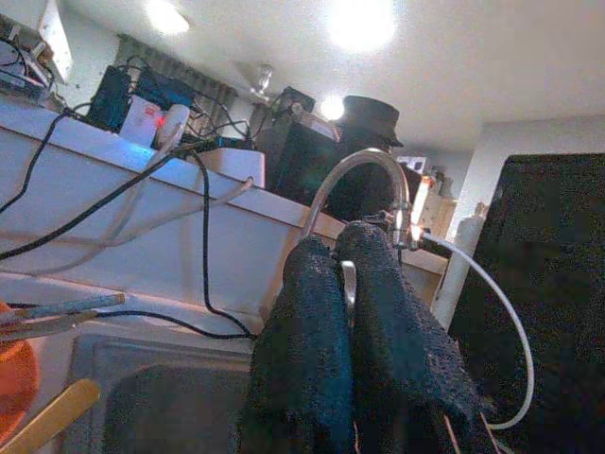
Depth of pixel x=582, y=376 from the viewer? 49 cm.
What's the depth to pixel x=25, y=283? 45 cm.
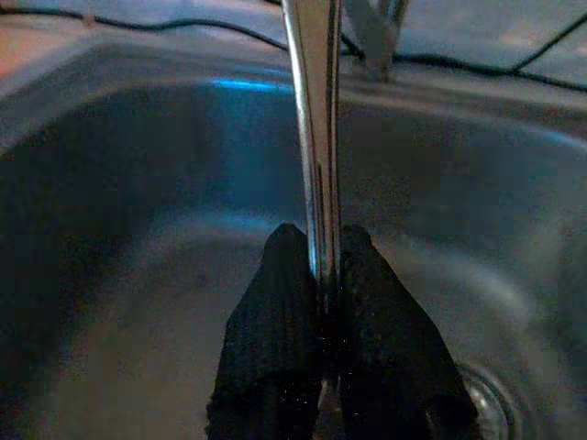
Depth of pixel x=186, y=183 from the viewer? 35 cm.
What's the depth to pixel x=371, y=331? 6 cm.
